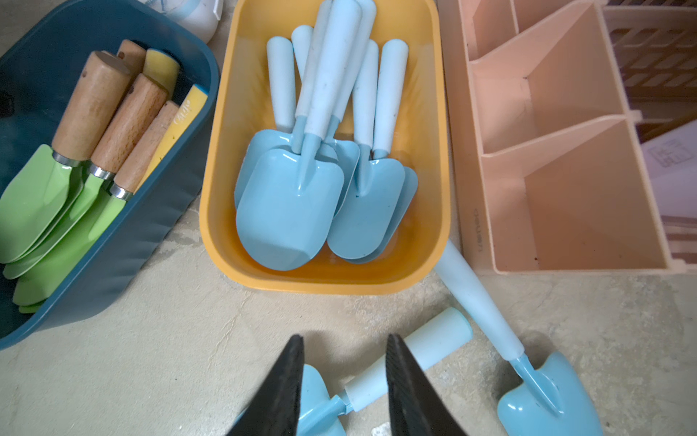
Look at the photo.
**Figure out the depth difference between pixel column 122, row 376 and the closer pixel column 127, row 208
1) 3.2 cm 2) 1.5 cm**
1

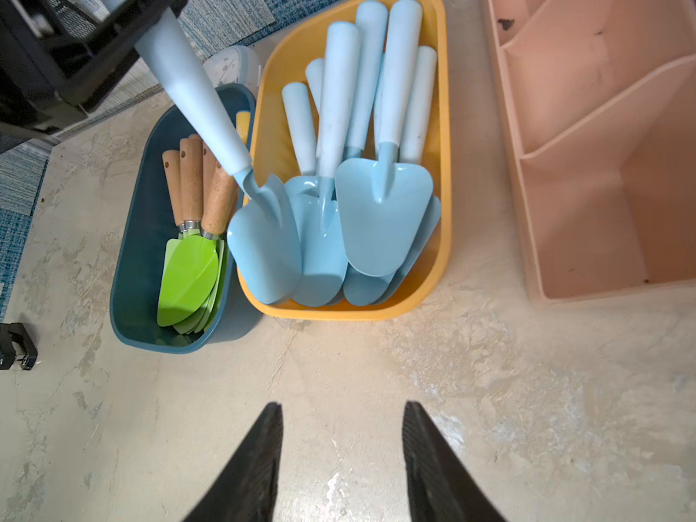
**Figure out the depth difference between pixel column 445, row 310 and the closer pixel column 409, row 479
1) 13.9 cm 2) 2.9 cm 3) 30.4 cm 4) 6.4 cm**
1

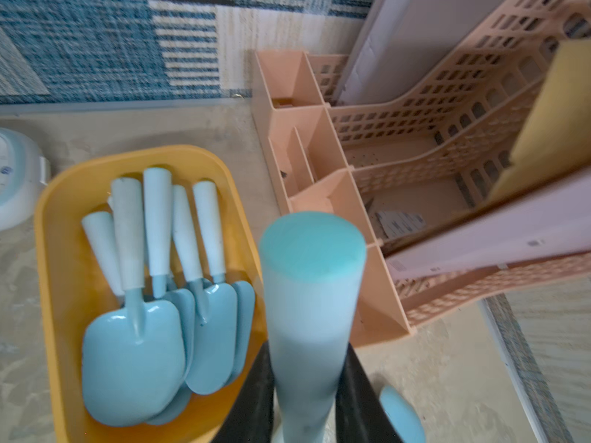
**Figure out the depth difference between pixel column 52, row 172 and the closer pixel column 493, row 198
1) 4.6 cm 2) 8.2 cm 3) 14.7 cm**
3

